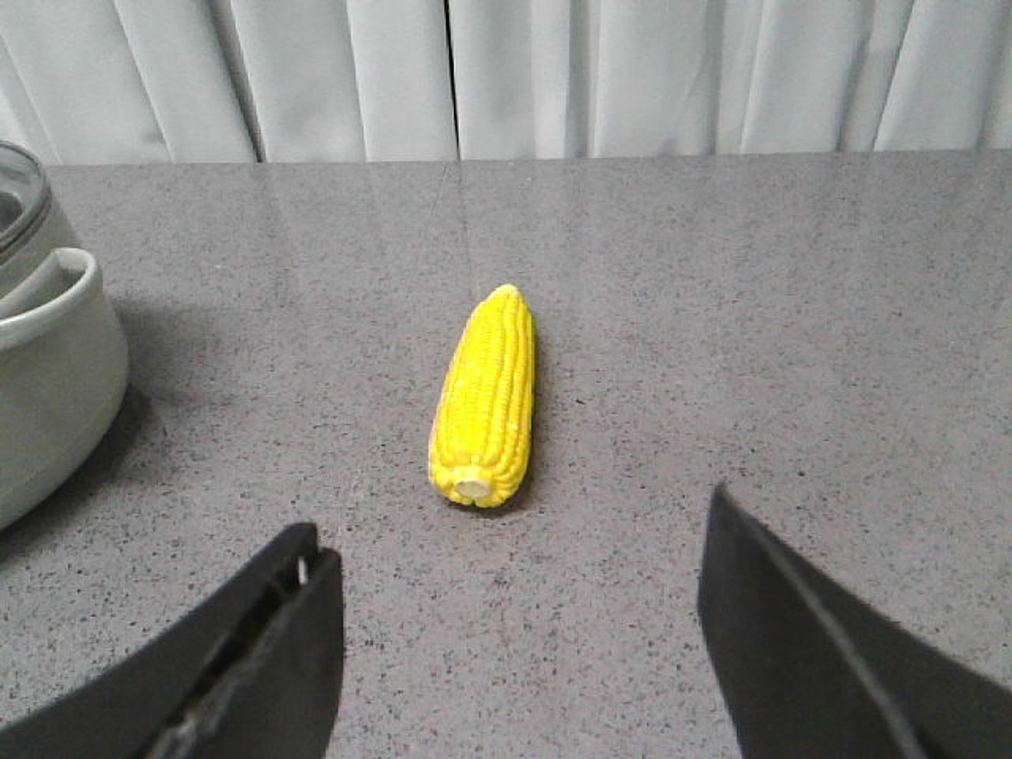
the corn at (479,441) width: 4.8 cm
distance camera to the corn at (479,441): 37.7 cm
